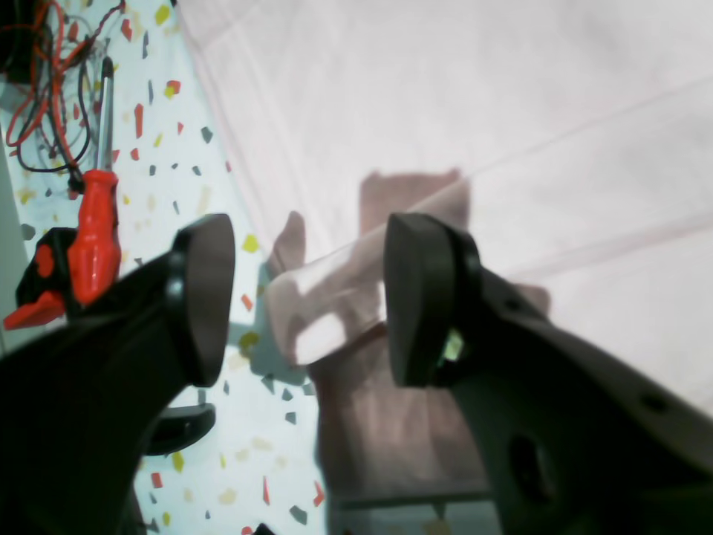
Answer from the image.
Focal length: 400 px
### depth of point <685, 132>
The range from the camera to point <685, 132> is 122 millimetres.

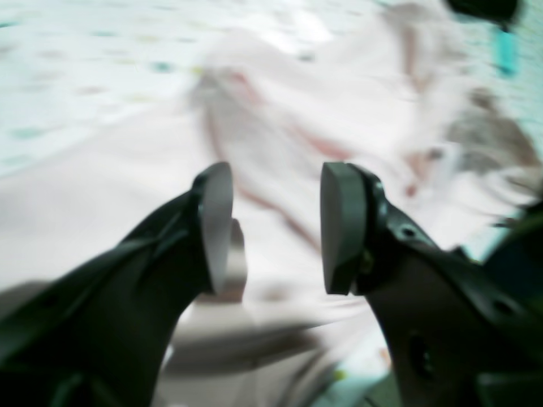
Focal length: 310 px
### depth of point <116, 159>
The range from the camera to point <116, 159> is 202 millimetres.

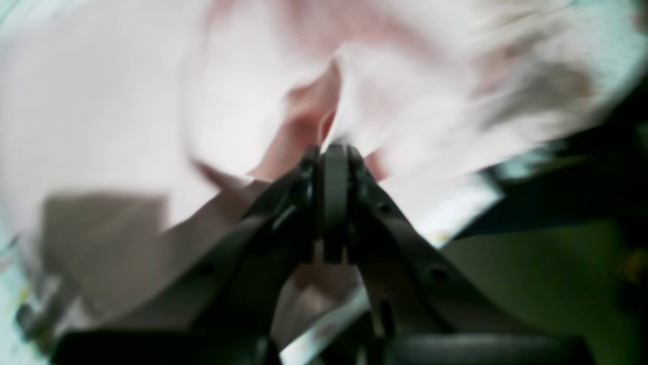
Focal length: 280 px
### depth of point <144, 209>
The range from the camera to point <144, 209> is 140 millimetres.

